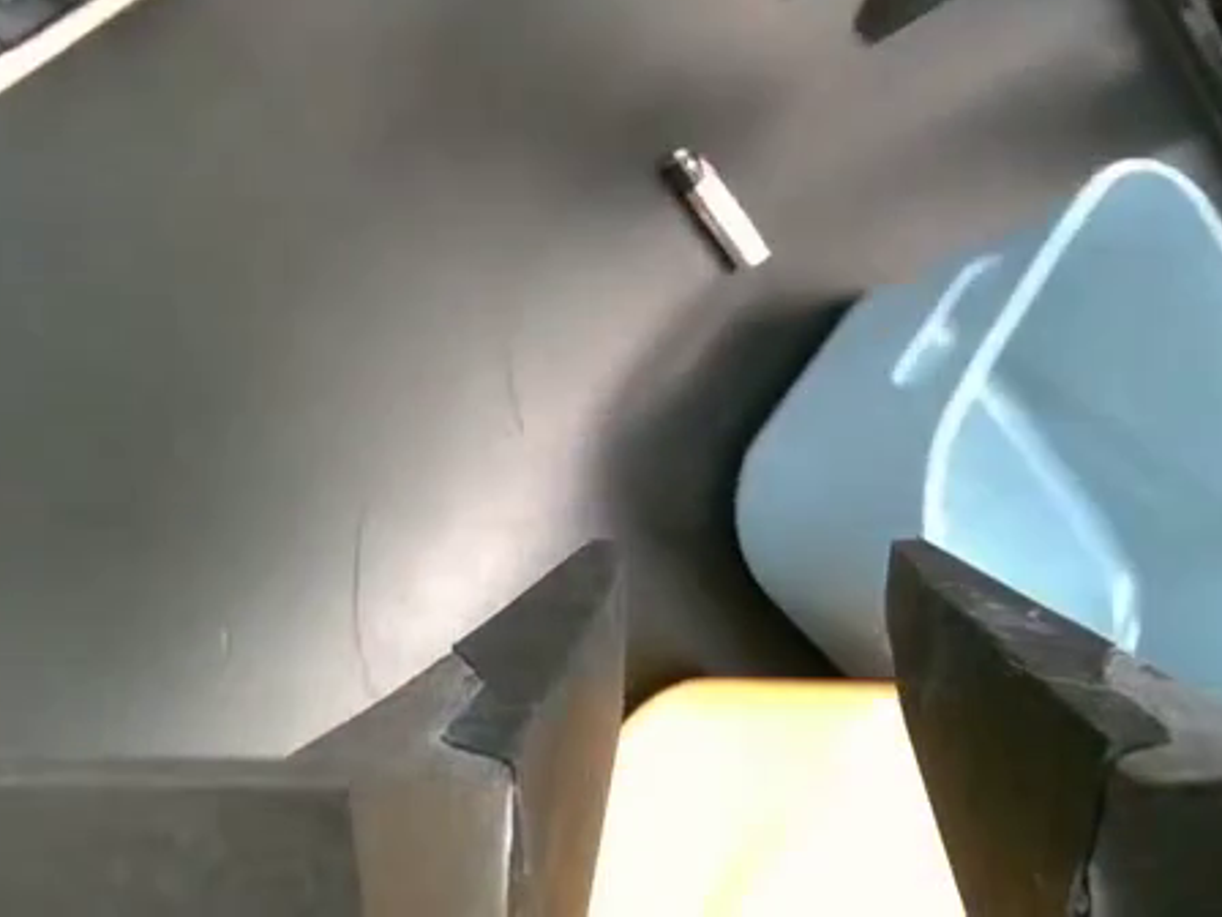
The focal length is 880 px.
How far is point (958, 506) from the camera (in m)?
0.395
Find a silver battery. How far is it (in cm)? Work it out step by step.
Location: (694, 178)
Opposite edges: (674, 150), (755, 263)
Size in the image = sqrt((755 - 674)**2 + (263 - 150)**2) = 139 px
Real size ~ 5.4 cm
Depth = focal length * real size / size in the image = 880 * 5.4 / 139 = 34.2 cm
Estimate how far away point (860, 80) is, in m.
0.394
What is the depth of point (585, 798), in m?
0.086
